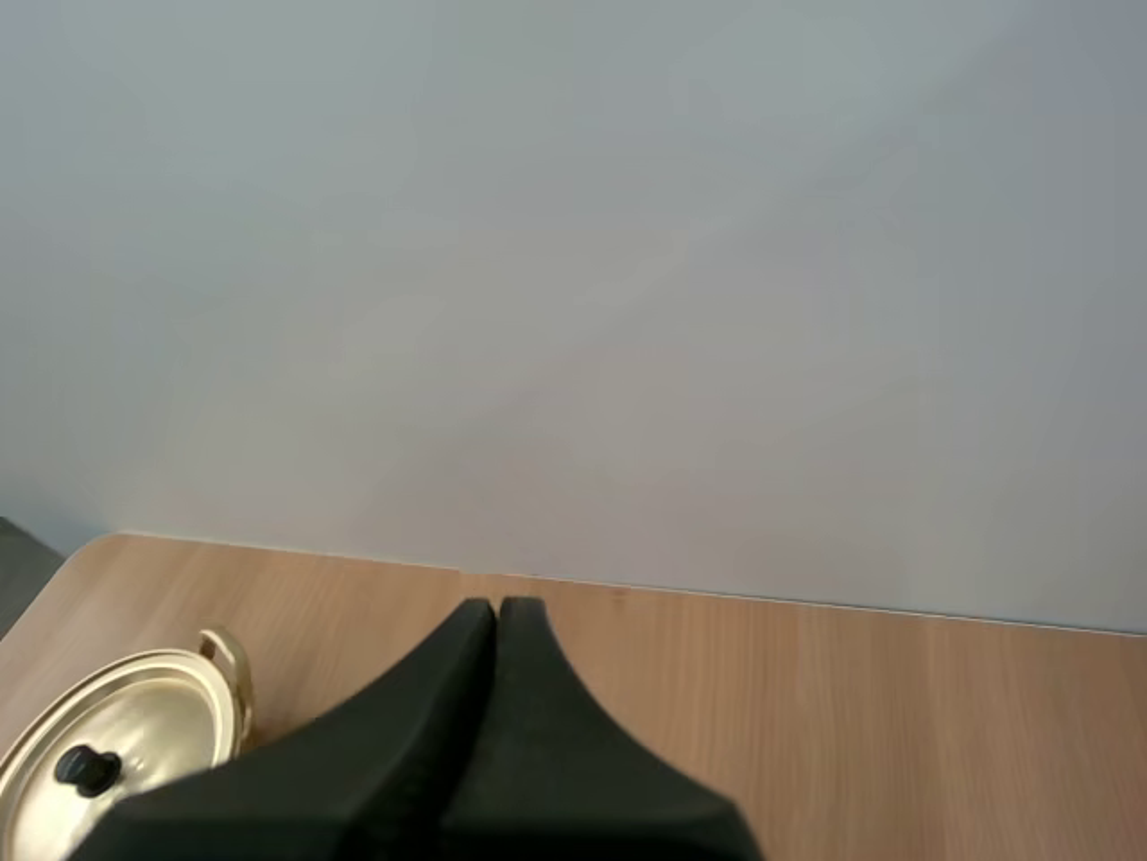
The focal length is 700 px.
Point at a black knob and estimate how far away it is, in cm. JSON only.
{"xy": [90, 770], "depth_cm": 41.5}
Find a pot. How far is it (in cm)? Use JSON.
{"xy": [162, 716], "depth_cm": 46.0}
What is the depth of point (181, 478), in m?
0.569
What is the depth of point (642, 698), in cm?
48.2
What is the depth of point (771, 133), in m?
0.256
